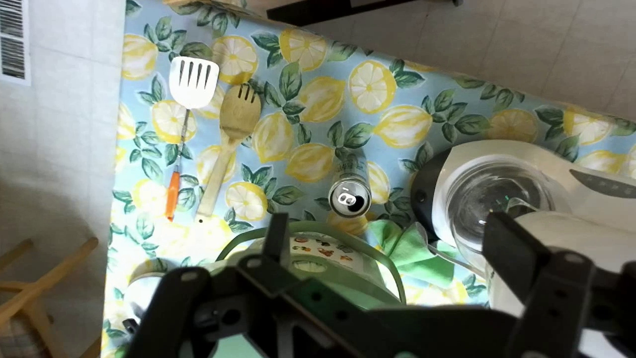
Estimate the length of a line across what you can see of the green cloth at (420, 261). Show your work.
Actual size ≈ 15.7 cm
Edges: (386, 219), (441, 287)
Size in the image = √((441 − 386)² + (287 − 219)²) = 87 px
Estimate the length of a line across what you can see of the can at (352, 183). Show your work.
Actual size ≈ 4.5 cm
Edges: (334, 181), (369, 186)
Size in the image = √((369 − 334)² + (186 − 181)²) = 35 px
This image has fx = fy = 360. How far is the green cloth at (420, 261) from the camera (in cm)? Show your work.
Depth = focal length × actual size / size in the image = 360 × 15.7 / 87 = 65.0 cm
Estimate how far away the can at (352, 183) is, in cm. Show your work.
Depth = focal length × actual size / size in the image = 360 × 4.5 / 35 = 46.3 cm
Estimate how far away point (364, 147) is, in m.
0.594
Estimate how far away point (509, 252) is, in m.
0.139
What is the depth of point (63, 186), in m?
1.632
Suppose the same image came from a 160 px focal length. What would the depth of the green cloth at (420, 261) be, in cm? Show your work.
Depth = focal length × actual size / size in the image = 160 × 15.7 / 87 = 28.9 cm
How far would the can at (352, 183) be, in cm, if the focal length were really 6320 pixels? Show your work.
Depth = focal length × actual size / size in the image = 6320 × 4.5 / 35 = 812.6 cm
